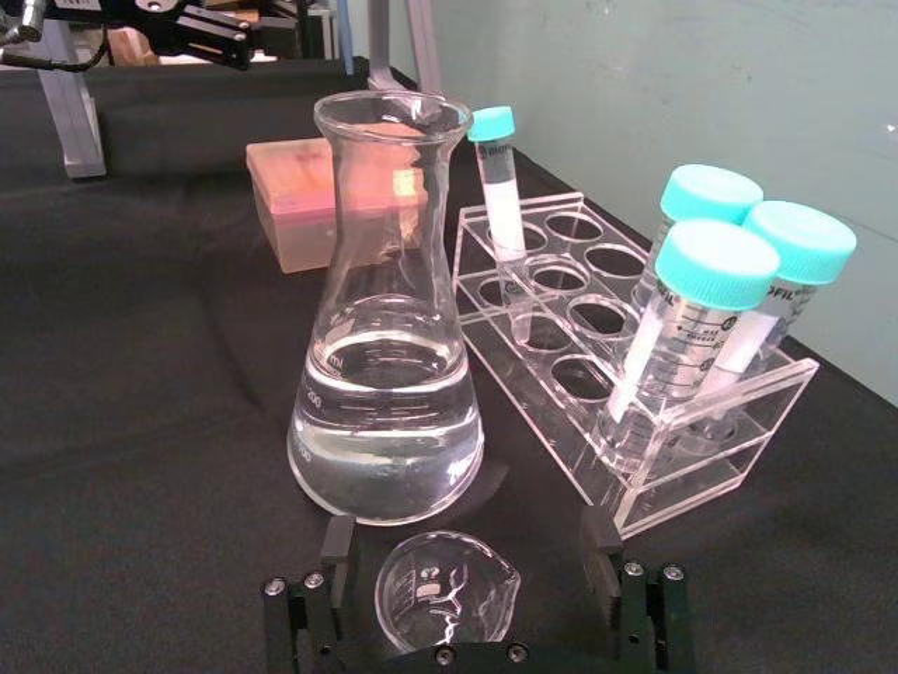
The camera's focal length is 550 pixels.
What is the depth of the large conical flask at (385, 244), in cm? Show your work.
Actual size: about 15.8 cm
Edge pixels: (385, 91), (385, 524)
Size in pixels = 524 - 91 = 433 px
Distance from the camera = focal length * actual size / size in pixels = 550 * 15.8 / 433 = 20.1 cm
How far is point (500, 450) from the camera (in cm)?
26.2
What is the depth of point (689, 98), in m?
0.677
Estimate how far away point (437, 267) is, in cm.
18.3
